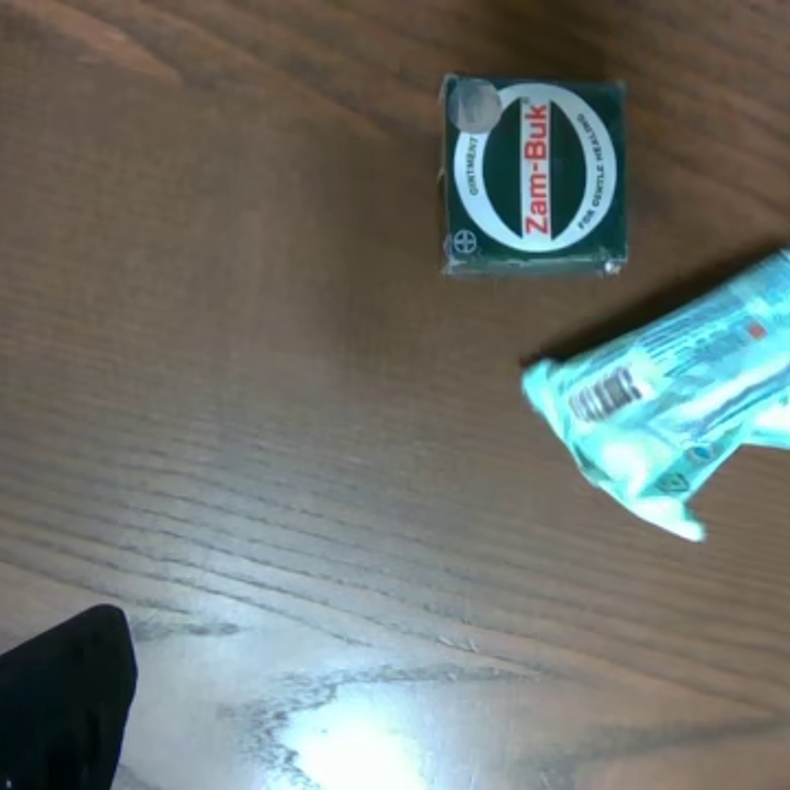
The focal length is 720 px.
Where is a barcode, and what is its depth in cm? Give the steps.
Pixel: (613, 393)
Endpoints: (576, 413), (633, 381)
Span in pixels = sqrt((633 - 576)^2 + (413 - 381)^2) = 65 px
Actual span: about 2.2 cm
Distance = focal length * actual span / span in pixels = 720 * 2.2 / 65 = 24.4 cm
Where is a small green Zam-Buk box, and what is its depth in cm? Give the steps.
Pixel: (536, 132)
Endpoints: (533, 81), (536, 274)
Span in pixels = sqrt((536 - 533)^2 + (274 - 81)^2) = 193 px
Actual span: about 6.4 cm
Distance = focal length * actual span / span in pixels = 720 * 6.4 / 193 = 23.9 cm
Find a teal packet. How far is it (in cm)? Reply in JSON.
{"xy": [749, 371], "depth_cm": 24.0}
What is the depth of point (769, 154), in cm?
27.6
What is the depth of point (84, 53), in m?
0.240
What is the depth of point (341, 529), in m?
0.257
